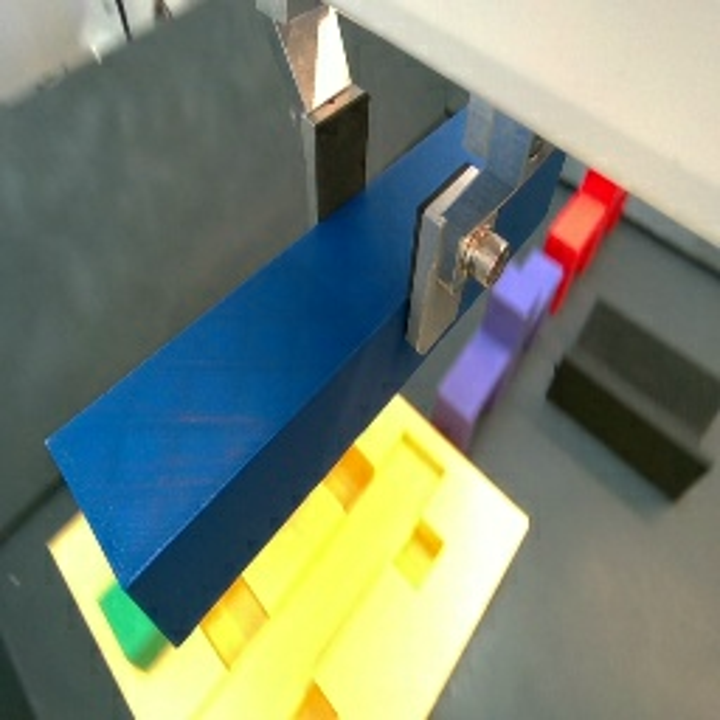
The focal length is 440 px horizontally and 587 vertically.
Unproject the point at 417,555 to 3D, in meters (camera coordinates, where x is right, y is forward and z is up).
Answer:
(0.047, 0.312, -0.102)

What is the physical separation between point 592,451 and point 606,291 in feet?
0.514

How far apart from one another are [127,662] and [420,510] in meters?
0.198

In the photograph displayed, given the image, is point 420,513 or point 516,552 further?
point 516,552

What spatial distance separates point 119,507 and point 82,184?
1.150 ft

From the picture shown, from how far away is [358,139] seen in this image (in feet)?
0.495

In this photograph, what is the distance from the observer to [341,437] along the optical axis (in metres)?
0.142

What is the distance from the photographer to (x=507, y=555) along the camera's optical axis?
0.287m

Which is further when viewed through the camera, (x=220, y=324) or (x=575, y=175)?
(x=575, y=175)

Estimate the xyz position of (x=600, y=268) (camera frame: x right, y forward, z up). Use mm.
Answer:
(274, 481, 78)

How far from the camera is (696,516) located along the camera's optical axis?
352 millimetres

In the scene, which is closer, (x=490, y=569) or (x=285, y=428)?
(x=285, y=428)

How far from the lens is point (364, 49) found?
0.530 m

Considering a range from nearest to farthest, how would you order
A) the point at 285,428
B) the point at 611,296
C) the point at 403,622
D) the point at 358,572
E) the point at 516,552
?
the point at 285,428 < the point at 403,622 < the point at 358,572 < the point at 516,552 < the point at 611,296

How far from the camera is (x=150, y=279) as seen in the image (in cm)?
40.2

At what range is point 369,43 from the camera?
0.535 meters

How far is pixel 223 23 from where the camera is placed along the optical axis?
17.28 inches

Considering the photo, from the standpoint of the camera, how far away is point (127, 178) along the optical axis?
39.0 cm

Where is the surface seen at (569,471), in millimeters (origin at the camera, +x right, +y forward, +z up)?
(185, 372, -69)

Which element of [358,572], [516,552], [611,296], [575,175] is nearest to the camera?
[358,572]

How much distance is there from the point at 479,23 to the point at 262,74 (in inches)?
17.97

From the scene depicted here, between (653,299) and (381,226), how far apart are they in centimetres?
43.1

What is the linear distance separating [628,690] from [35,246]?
1.663ft
